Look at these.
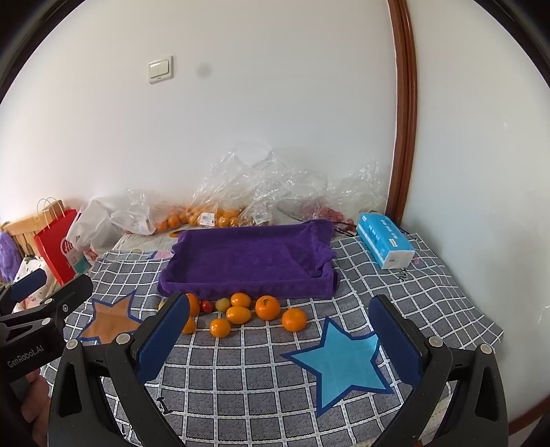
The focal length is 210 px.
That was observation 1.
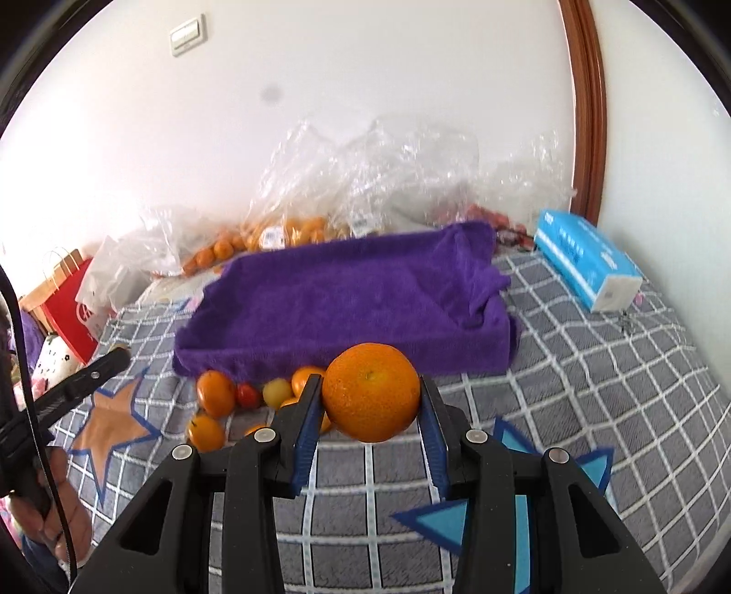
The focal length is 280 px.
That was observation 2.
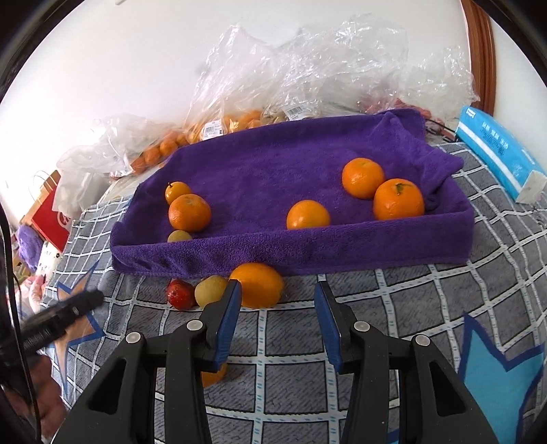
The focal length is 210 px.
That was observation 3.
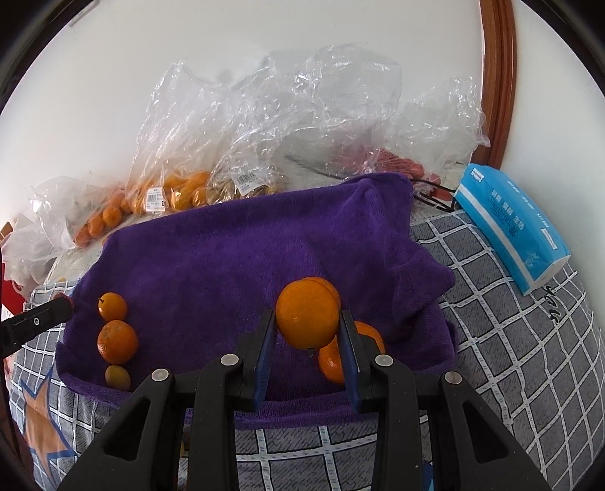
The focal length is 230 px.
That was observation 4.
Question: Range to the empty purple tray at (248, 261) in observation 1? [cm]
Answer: 46.9 centimetres.

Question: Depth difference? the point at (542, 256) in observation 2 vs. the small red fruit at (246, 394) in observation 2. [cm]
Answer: 11.5 centimetres.

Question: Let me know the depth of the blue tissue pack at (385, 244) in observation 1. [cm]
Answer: 41.7 centimetres.

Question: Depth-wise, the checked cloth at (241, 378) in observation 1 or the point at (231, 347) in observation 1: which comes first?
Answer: The checked cloth at (241, 378) in observation 1.

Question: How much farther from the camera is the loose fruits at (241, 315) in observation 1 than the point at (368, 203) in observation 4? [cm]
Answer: 10.1 centimetres.

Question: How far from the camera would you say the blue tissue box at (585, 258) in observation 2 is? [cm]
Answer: 24.9 centimetres.

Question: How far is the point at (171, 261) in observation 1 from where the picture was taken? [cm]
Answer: 40.7 centimetres.

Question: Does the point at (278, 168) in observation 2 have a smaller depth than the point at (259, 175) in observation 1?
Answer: Yep.

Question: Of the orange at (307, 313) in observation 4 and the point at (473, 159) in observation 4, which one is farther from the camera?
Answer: The point at (473, 159) in observation 4.

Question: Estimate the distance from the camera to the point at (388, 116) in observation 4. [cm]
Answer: 20.1 centimetres.

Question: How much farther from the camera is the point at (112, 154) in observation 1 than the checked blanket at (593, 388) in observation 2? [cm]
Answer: 36.5 centimetres.

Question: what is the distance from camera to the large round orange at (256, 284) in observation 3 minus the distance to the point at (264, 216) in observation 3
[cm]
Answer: -6.6 centimetres.

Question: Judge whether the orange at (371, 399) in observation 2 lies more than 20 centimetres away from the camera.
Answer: Nope.

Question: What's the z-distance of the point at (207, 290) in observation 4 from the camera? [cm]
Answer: 20.0 centimetres.

